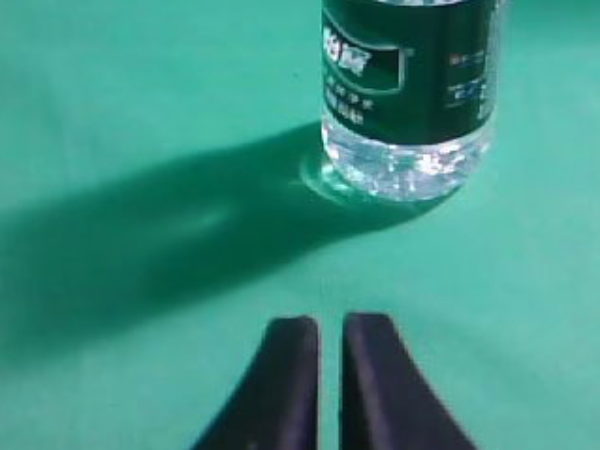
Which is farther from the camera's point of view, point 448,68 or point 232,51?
point 232,51

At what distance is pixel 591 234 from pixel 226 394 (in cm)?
13.2

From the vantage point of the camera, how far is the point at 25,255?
1.021 ft

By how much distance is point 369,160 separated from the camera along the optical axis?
0.310m

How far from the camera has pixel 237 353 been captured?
0.917 feet

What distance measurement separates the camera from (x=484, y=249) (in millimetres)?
305

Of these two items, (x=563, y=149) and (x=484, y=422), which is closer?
(x=484, y=422)

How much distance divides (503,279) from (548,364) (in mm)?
34

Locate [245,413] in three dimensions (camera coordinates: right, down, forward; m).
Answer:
(-0.005, 0.018, 0.093)

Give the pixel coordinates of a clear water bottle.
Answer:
[414,4]

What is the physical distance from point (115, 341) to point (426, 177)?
11.4 cm

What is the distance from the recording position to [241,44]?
0.399m

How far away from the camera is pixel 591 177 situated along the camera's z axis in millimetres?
329

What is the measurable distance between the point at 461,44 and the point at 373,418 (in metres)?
0.201

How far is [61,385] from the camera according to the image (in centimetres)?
27.4

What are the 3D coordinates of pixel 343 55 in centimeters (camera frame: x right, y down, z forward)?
(1.4, -5.4, 29.0)

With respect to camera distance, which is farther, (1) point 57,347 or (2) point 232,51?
(2) point 232,51

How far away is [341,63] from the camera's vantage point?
292 mm
